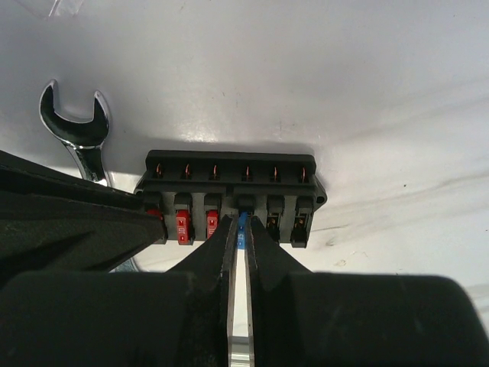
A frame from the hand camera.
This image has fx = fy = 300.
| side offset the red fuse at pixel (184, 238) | 3 centimeters to the left |
